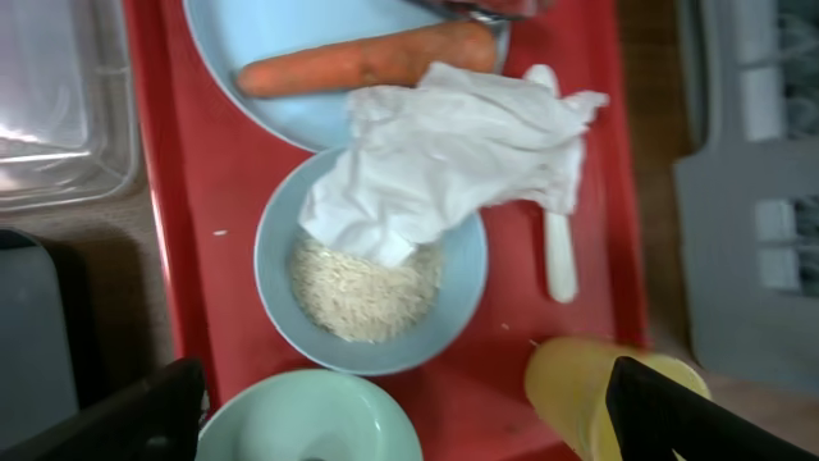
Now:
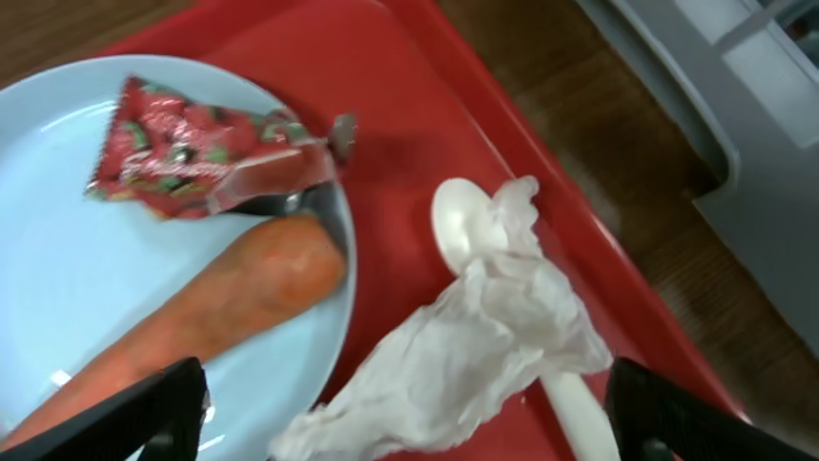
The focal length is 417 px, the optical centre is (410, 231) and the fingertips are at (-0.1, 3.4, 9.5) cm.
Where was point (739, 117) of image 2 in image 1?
[730, 112]
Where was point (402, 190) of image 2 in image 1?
[528, 55]
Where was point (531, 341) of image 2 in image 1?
[548, 169]
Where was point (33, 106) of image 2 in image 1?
out of view
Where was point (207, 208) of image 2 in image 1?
out of view
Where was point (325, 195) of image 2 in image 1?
[501, 29]
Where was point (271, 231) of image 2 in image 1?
[472, 26]
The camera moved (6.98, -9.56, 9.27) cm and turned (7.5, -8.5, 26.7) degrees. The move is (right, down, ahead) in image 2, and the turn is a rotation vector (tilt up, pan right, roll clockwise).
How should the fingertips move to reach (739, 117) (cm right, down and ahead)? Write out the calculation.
In image 1: (730, 112)
Lens distortion: small
Without the rotation = (730, 112) rotated by (-7.5, 8.5, -26.7) degrees = (732, 4)
Parallax in y = 4 - 117 = -113 px
Pixels from centre = 4 - 231 = -227 px
Depth = (focal length * move down - pixels from centre * move ahead) / parallax = (417 * (-9.56) - (-227) * 9.27) / (-113) = (-3986.52 - (-2104.29)) / (-113) = -1882.23 / (-113) = 16.7 cm
Right of the camera ~ 13.4 cm
Down from the camera ~ -4.7 cm
Offset = (right, down, depth) - fingertips = (13.4, -4.7, 16.7) - (-0.1, 3.4, 9.5) = (13.5, -8.1, 7.2) cm
Between the fingers? no
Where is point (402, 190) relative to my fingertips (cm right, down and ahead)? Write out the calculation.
In image 1: (528, 55)
Lens distortion: small
Without the rotation = (528, 55) rotated by (-7.5, 8.5, -26.7) degrees = (507, 62)
Parallax in y = 62 - 190 = -128 px
Pixels from centre = 62 - 231 = -169 px
Depth = (focal length * move down - pixels from centre * move ahead) / parallax = (417 * (-9.56) - (-169) * 9.27) / (-128) = (-3986.52 - (-1566.63)) / (-128) = -2419.89 / (-128) = 18.9 cm
Right of the camera = (x - centre x) * depth / focal length = (402 - 410) * 18.9 / 417 = -0.4 cm
Down from the camera = (y - centre y) * depth / focal length = (190 - 231) * 18.9 / 417 = -1.9 cm
Offset = (right, down, depth) - fingertips = (-0.4, -1.9, 18.9) - (-0.1, 3.4, 9.5) = (-0.3, -5.3, 9.4) cm
Between the fingers? no
